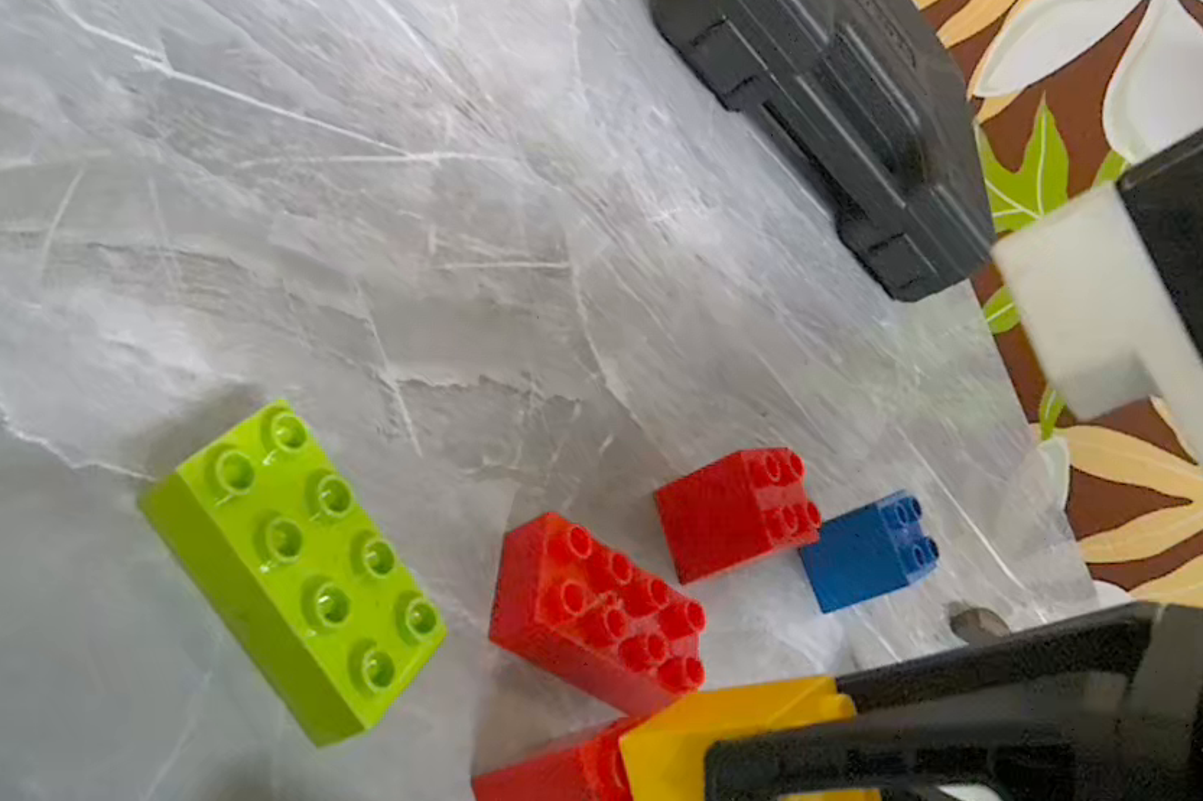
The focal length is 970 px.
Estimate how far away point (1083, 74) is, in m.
0.727
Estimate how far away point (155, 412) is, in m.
0.212
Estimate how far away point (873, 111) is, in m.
0.523
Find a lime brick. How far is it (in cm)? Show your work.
Pixel: (270, 534)
Edges: (209, 446), (392, 700)
Apparent size = √((392 - 209)² + (700 - 446)²) = 313 px
True size ≈ 6.2 cm
Depth = focal length · true size / apparent size = 970 · 6.2 / 313 = 19.2 cm
